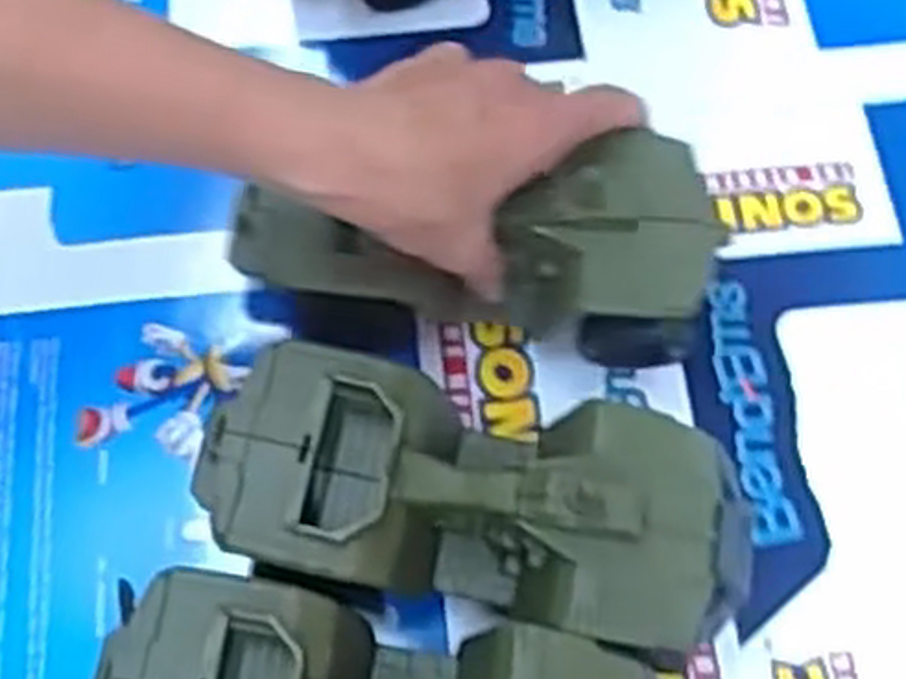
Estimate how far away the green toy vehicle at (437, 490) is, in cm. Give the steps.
Edges: (205, 433), (750, 564)
Actual size ≈ 20.4 cm
Size in the image = √((750 − 205)² + (564 − 433)²) = 561 px
Focal length ≈ 1290 px
Depth = focal length × actual size / size in the image = 1290 × 20.4 / 561 = 46.9 cm
